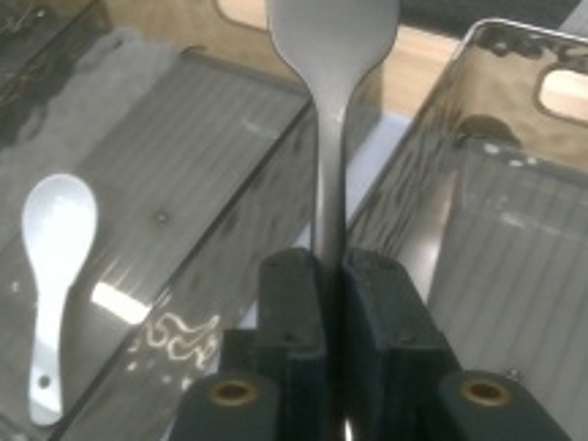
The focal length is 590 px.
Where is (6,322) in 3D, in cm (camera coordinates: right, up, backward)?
(-15.3, -5.4, -30.7)

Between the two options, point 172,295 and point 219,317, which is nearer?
point 172,295

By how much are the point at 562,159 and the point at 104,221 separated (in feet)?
0.838

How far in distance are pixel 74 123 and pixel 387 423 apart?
0.325 meters

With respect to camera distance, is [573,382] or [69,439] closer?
[69,439]

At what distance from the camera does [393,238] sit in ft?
0.953

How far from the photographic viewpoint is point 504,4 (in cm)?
146.6

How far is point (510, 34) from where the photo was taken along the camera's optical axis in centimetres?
28.3

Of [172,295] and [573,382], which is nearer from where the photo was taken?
[172,295]

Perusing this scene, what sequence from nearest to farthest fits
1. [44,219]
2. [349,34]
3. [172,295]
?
[349,34], [172,295], [44,219]

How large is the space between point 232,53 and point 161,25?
0.048 metres

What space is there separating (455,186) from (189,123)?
0.166 m

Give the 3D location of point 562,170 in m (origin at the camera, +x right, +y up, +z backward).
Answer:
(0.144, 0.027, -0.326)

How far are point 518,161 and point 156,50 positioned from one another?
235 millimetres

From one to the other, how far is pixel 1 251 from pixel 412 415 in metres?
0.321

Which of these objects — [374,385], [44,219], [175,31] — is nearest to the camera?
[374,385]

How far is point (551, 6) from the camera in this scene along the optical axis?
1442 mm

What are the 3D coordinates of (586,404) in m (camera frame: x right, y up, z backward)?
(0.126, -0.080, -0.255)

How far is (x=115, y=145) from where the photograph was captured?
0.370 meters

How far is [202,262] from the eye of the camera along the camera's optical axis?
0.235 meters

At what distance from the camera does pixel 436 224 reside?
1.033 feet

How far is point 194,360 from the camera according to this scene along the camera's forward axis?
261mm

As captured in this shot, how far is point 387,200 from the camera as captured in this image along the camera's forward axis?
25.7 cm
